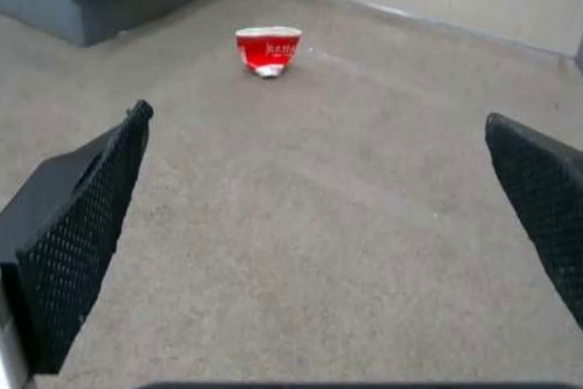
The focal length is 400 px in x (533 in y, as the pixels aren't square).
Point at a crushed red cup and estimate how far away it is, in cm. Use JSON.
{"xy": [268, 48], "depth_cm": 95.6}
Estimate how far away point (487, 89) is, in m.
0.99
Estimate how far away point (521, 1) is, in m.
1.21
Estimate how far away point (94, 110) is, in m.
0.82
